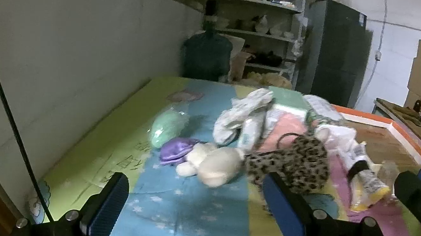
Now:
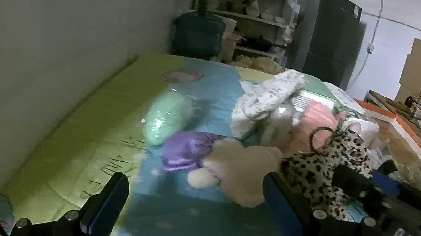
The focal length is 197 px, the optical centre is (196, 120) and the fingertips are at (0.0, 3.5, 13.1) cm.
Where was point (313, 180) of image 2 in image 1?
[267, 171]
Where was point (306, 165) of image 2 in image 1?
[261, 160]
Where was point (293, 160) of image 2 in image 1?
[250, 156]
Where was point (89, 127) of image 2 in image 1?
[108, 136]
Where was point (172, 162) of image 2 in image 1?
[165, 157]
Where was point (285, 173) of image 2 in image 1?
[244, 165]
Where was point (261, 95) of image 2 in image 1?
[231, 109]
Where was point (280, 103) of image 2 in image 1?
[247, 115]
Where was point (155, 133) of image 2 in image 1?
[156, 140]
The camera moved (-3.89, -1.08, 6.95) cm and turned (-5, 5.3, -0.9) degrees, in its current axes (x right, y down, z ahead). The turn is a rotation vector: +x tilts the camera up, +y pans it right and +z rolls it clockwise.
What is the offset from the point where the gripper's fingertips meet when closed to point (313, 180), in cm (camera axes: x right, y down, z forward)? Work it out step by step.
Same point in image 1: (267, 171)
Lens distortion: too large to triangulate
Depth ≈ 13.0 cm
Right of the camera ≈ 9.2 cm
Down from the camera ≈ 4.8 cm
Offset = (right, down, depth) − fingertips = (9.2, 4.8, 13.0) − (0.0, 3.5, 13.1) = (9.2, 1.3, -0.1) cm
Between the fingers? no
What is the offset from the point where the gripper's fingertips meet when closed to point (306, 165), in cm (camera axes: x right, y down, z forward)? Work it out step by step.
Same point in image 1: (261, 160)
Lens distortion: too large to triangulate
Depth ≈ 13.8 cm
Right of the camera ≈ 8.8 cm
Down from the camera ≈ 3.6 cm
Offset = (right, down, depth) − fingertips = (8.8, 3.6, 13.8) − (0.0, 3.5, 13.1) = (8.8, 0.1, 0.7) cm
Between the fingers? no
